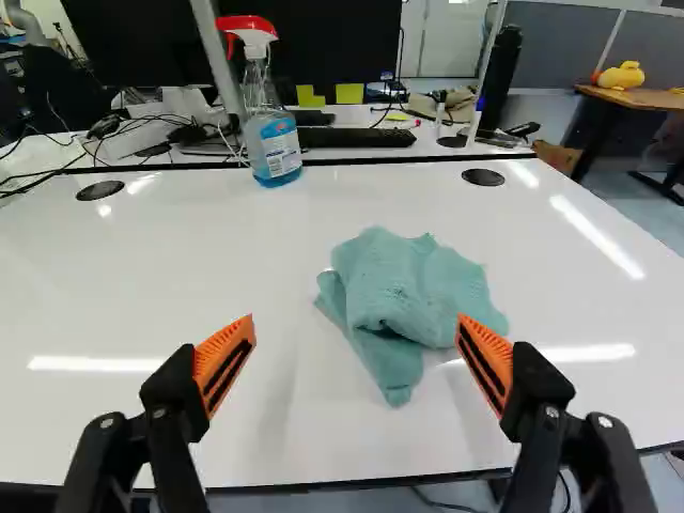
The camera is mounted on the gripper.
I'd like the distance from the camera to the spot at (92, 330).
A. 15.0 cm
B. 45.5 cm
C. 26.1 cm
C. 26.1 cm
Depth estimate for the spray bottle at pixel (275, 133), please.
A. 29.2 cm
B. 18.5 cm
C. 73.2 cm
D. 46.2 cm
D. 46.2 cm
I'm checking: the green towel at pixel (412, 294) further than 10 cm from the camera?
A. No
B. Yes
B. Yes
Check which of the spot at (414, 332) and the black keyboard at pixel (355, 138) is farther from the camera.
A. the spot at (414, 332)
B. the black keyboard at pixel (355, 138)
B. the black keyboard at pixel (355, 138)
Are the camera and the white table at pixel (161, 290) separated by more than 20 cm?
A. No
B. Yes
B. Yes
